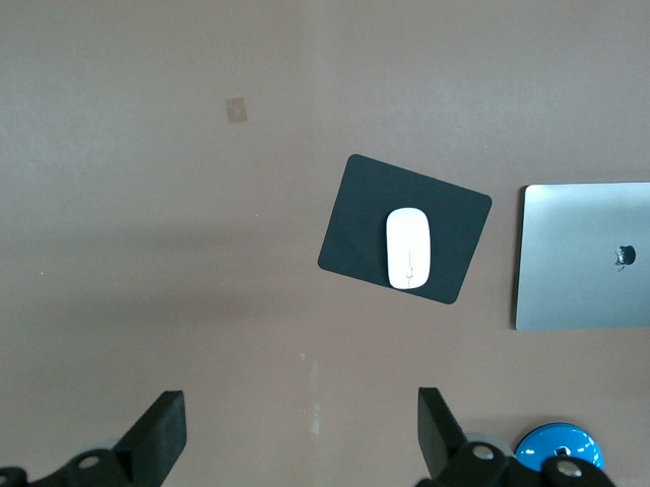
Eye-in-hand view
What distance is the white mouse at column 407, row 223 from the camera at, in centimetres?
52.6
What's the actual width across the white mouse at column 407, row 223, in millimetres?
58
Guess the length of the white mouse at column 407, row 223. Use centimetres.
11.0
